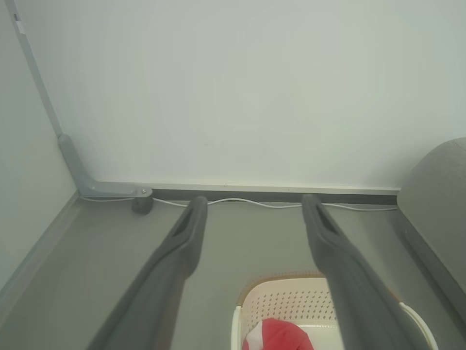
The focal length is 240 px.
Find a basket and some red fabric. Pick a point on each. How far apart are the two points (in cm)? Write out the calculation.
Basket: at (290, 298), depth ≈ 47.0 cm
Red fabric: at (285, 337), depth ≈ 47.2 cm
Gap in the image plane ≈ 8.3 cm
Depth gap = 47.2 - 47.0 = 0.2 cm
Distance = √(gap in the image plane² + depth gap²) = √(8.3² + 0.2²) = 8.3 cm
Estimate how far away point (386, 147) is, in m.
0.737
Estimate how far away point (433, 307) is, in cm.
57.1
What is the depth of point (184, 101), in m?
0.611
